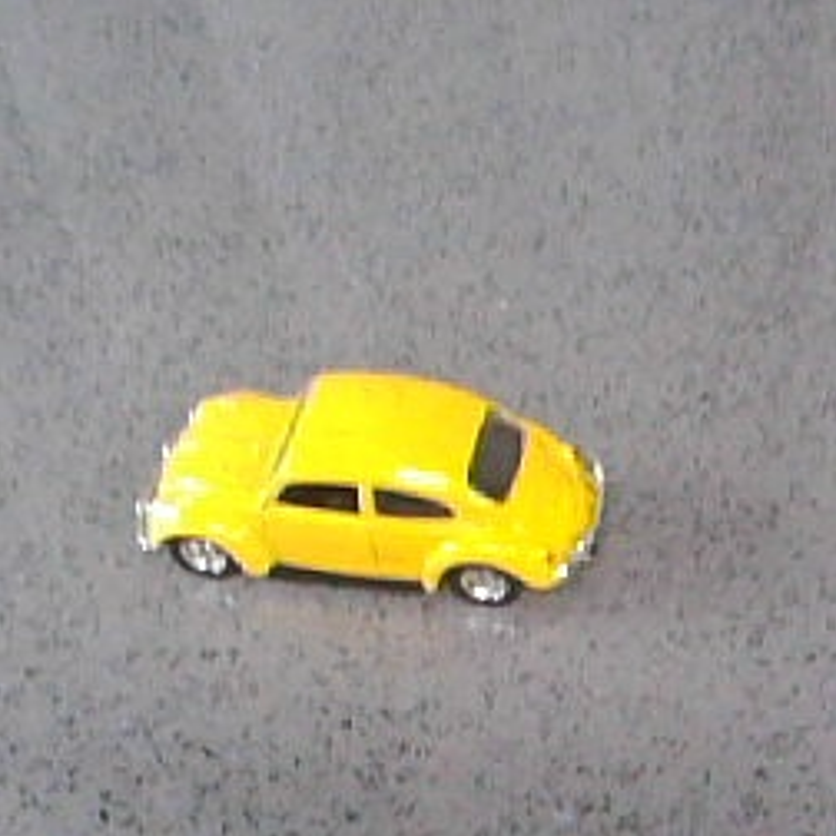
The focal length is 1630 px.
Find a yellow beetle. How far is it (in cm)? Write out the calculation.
Pixel: (383, 479)
Endpoints: (165, 461), (601, 506)
Size in pixels = sqrt((601 - 165)^2 + (506 - 461)^2) = 438 px
Physical size: about 10.4 cm
Depth = focal length * physical size / size in pixels = 1630 * 10.4 / 438 = 38.7 cm
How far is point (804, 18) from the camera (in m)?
0.537
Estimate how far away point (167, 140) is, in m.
0.507
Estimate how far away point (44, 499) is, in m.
0.417
